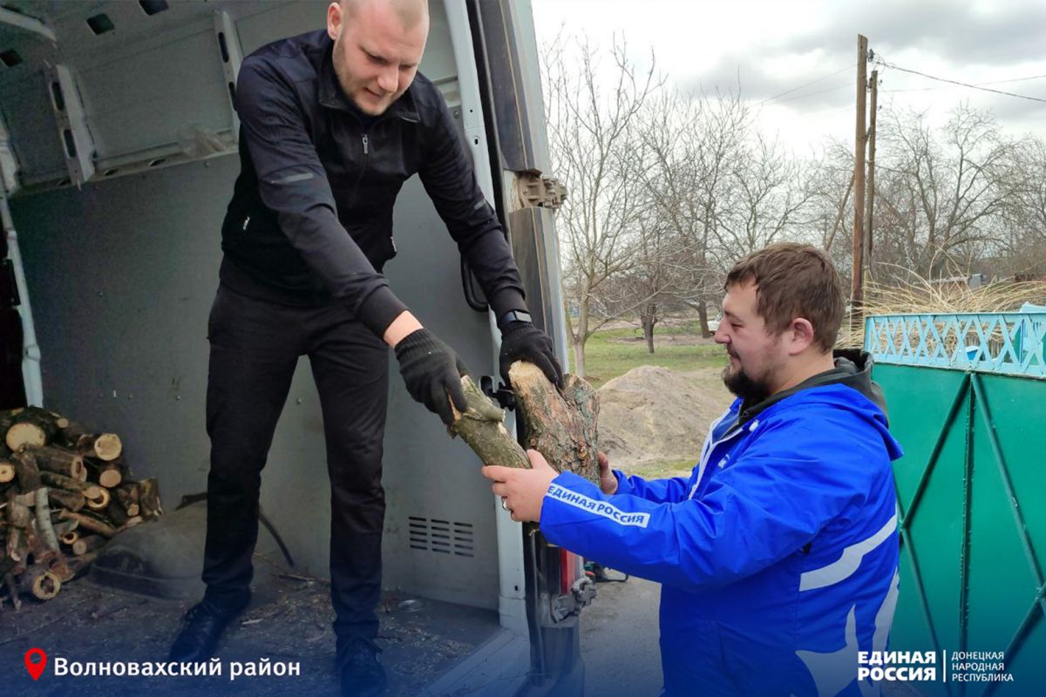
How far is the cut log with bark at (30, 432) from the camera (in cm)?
343.2
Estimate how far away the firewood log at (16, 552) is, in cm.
284.2
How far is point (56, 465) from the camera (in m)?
3.336
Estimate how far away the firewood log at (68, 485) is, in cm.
329.9
